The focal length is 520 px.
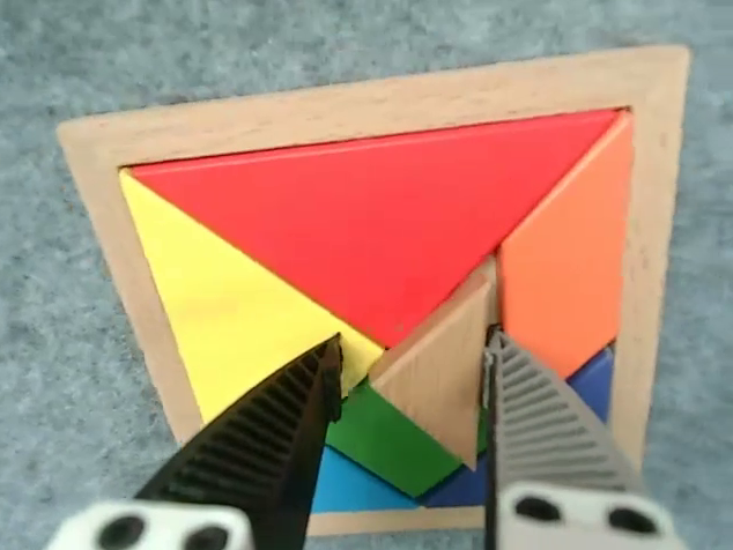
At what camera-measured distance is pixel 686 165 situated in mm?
104

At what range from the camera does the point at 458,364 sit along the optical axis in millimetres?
112

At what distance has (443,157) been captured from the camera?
97 millimetres

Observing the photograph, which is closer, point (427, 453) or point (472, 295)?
point (472, 295)

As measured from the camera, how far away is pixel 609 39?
9.5 cm

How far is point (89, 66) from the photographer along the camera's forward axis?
3.94 inches

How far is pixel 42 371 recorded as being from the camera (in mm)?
133

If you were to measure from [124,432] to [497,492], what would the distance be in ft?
0.349

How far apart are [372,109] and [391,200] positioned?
1.7 cm

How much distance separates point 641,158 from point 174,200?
3.48 inches

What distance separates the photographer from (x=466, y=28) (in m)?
0.095

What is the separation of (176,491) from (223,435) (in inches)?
0.54

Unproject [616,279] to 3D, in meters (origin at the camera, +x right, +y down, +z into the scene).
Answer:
(0.051, 0.001, 0.107)

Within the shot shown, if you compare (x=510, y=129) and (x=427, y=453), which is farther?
(x=427, y=453)

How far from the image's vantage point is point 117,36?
0.097m

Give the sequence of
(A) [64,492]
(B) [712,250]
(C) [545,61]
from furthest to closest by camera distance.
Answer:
(A) [64,492], (B) [712,250], (C) [545,61]

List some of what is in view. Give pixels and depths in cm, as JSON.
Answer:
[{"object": "plain wood triangle", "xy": [443, 369], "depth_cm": 11.2}, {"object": "square wooden tray", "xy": [342, 109], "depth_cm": 9.4}, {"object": "yellow triangle", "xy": [227, 299], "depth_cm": 11.2}, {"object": "red triangle", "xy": [378, 217], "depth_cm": 10.2}]

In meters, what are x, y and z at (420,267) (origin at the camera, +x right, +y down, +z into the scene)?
(0.011, -0.002, 0.107)
